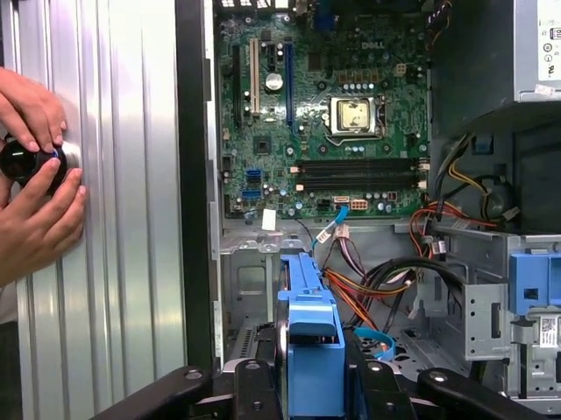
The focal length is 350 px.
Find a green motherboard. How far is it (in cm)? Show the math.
Pixel: (324, 107)
Endpoints: (323, 31), (323, 215)
Apparent span = 215 - 31 = 184 px
True span ≈ 21.8 cm
Distance from the camera = focal length × true span / apparent span = 350 × 21.8 / 184 = 41.5 cm
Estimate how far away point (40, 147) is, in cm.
39.0
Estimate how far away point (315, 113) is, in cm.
41.0
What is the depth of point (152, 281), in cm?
43.7
